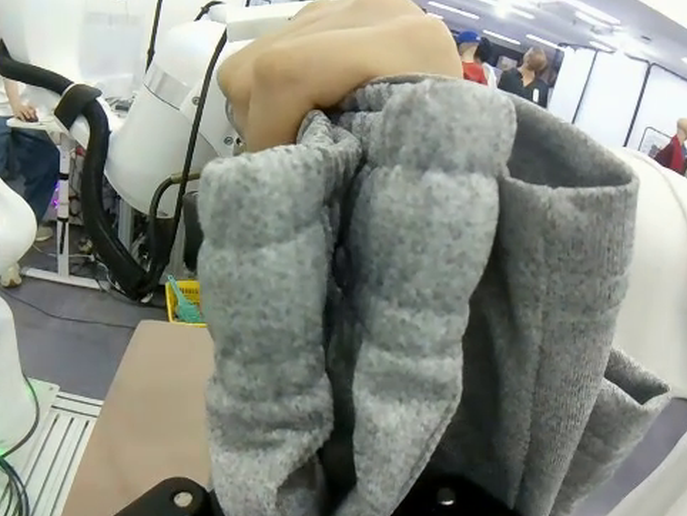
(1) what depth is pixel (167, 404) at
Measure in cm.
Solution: Looks like 72.9 centimetres.
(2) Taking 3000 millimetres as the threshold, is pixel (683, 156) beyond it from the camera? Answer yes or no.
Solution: Yes.
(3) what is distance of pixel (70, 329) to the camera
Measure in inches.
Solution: Pixel (70, 329) sits about 84.4 inches away.
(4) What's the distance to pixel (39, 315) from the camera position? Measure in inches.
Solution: It's about 85.2 inches away.
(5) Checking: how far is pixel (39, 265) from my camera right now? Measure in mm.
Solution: Pixel (39, 265) sits about 2504 millimetres away.
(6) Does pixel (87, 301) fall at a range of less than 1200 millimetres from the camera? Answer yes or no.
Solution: No.
